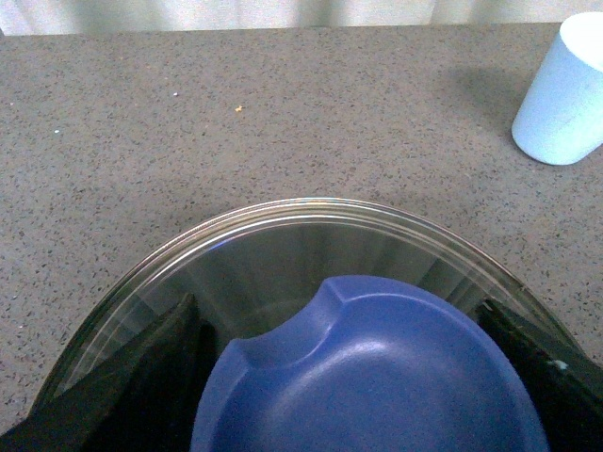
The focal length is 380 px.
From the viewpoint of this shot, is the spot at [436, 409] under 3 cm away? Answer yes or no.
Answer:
no
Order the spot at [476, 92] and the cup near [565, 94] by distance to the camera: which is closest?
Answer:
the cup near [565, 94]
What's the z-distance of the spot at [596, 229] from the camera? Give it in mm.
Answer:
255 mm
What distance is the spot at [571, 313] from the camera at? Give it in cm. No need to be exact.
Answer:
22 cm
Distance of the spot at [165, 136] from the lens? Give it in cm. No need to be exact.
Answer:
28 cm
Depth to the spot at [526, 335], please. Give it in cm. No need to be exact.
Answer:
8 cm
